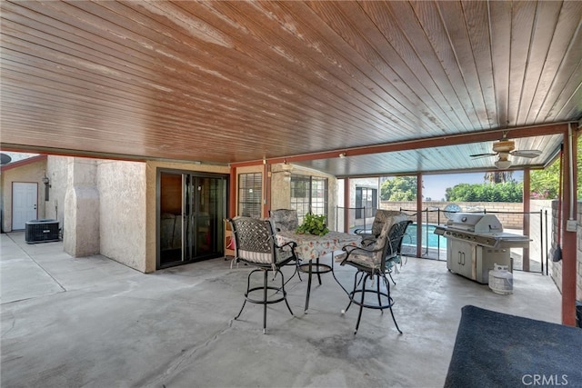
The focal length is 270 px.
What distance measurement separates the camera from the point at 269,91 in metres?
2.23

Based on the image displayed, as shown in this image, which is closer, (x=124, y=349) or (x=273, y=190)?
(x=124, y=349)

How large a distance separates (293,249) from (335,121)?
1614 millimetres

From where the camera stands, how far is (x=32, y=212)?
11.1 m

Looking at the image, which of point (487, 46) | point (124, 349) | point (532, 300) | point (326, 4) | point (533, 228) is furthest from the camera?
point (533, 228)

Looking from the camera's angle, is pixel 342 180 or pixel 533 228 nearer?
pixel 533 228

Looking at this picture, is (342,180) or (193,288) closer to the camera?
(193,288)

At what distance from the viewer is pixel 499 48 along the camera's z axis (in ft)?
5.17

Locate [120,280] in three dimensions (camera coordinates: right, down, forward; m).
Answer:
(-3.10, 1.57, 4.82)

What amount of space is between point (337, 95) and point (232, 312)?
9.59 ft

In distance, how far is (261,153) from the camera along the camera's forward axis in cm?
532

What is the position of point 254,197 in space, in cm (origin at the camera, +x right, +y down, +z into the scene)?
(-91, 9, 653)

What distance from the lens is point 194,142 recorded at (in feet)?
13.7

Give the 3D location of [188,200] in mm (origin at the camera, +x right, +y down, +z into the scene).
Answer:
(-2330, 145, 6039)

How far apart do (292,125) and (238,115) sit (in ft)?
2.33

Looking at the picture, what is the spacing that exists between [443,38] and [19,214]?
15247 millimetres

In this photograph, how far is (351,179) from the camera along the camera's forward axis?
9836mm

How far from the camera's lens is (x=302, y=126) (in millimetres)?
3344

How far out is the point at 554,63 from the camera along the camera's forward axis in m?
1.76

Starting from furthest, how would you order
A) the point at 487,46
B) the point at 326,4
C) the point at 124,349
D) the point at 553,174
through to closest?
1. the point at 553,174
2. the point at 124,349
3. the point at 487,46
4. the point at 326,4

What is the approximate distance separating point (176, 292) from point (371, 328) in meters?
2.98

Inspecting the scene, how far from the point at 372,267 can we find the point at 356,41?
229 centimetres

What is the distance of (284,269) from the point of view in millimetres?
5793
